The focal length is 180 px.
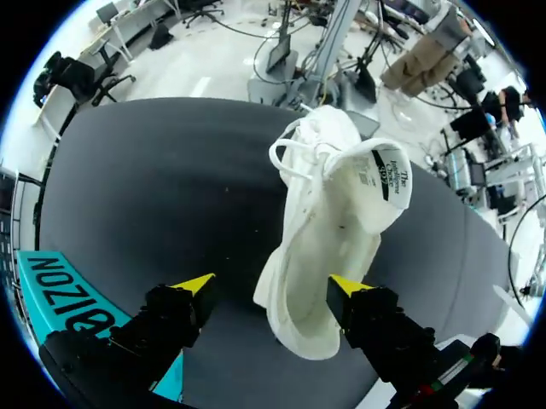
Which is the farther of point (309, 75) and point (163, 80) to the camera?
point (163, 80)

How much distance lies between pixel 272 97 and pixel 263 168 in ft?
2.78

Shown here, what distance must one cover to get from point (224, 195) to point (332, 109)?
0.563 feet

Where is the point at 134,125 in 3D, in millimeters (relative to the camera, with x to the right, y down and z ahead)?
(-263, -158, 237)

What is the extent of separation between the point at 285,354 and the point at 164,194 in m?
0.29

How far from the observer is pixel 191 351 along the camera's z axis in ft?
0.62

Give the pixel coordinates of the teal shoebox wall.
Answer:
[59, 290]

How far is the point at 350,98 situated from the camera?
80.4 centimetres

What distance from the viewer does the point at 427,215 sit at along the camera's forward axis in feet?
0.81

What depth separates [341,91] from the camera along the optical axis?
2.844 ft

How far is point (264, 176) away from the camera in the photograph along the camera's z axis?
23.6cm

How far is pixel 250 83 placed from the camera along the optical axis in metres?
0.79

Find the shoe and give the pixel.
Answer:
(328, 230)

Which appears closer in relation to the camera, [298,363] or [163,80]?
[298,363]

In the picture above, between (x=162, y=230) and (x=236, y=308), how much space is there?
0.478 ft

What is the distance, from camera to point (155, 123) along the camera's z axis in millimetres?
239

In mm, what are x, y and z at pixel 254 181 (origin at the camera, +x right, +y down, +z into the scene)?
(-25, -37, 234)

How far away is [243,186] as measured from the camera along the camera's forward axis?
23.1cm

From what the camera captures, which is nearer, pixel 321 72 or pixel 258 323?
pixel 258 323
